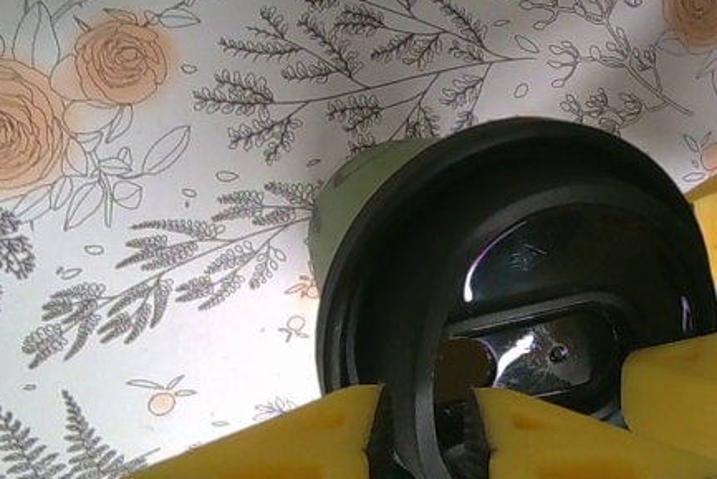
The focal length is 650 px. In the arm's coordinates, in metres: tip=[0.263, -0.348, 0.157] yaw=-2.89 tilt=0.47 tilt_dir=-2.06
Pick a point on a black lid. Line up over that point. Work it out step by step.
Black lid: at (520, 280)
Where the gripper would land: (386, 358)
Offset right in the image ~ 0.027 m
Offset up in the image ~ 0.012 m
Image right, in the arm's axes = (cos(yaw), sin(yaw)) = (cos(-2.89), sin(-2.89)) = (-0.969, -0.249)
Image up, in the arm's axes = (-sin(yaw), cos(yaw)) = (0.249, -0.969)
Move = offset right * image right + offset up * image up = 0.027 * (-0.969, -0.249) + 0.012 * (0.249, -0.969) = (-0.023, -0.018) m
New position = tip + move = (0.263, -0.348) + (-0.023, -0.018) = (0.240, -0.366) m
Distance to move = sqrt((-0.023)**2 + (-0.018)**2) = 0.029 m
Lined up before the move (within 0.02 m)? 0.029 >= 0.02, so no
